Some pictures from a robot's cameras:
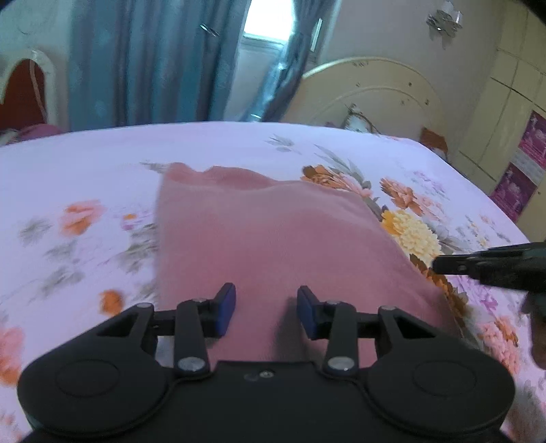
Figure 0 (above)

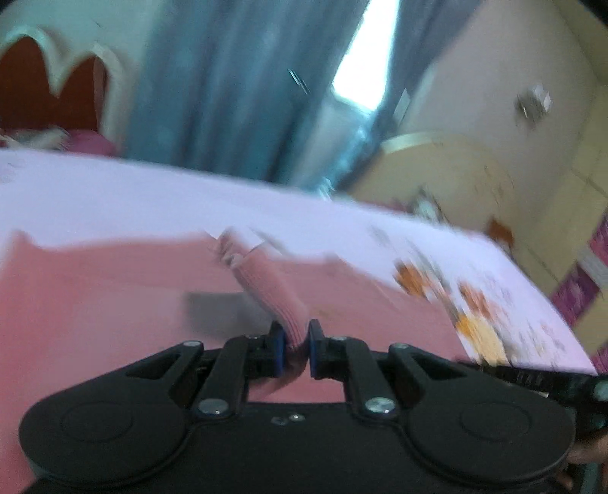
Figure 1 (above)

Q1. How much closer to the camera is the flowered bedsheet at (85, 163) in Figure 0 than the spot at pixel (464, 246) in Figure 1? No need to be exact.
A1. 44 cm

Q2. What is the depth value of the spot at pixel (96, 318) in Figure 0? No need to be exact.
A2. 16 cm

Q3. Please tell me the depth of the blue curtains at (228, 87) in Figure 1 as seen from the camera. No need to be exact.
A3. 104 cm

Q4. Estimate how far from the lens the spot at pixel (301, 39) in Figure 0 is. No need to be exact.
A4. 101 cm

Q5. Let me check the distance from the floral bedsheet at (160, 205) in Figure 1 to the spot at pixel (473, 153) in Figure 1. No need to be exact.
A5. 182 cm

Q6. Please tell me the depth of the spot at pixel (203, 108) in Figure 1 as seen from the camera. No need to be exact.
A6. 106 cm

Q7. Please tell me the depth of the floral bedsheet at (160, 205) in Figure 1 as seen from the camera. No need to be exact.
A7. 38 cm

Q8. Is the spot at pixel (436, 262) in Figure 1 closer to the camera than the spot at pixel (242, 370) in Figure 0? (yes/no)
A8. no

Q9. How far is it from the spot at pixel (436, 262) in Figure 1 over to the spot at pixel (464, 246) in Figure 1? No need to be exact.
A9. 26 cm

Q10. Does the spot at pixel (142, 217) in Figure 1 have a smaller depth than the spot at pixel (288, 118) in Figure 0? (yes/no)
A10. yes

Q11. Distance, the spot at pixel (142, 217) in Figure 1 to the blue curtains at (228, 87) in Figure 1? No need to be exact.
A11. 98 cm

